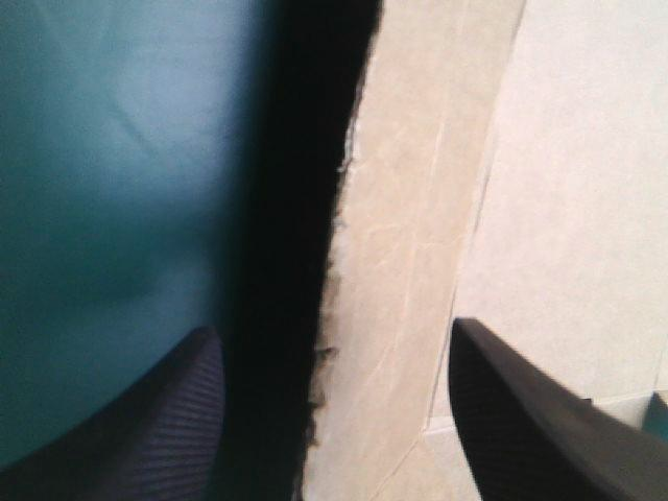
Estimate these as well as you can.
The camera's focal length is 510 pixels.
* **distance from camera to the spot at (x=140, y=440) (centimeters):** 7.3
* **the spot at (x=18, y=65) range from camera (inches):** 5.2
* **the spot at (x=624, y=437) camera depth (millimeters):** 71
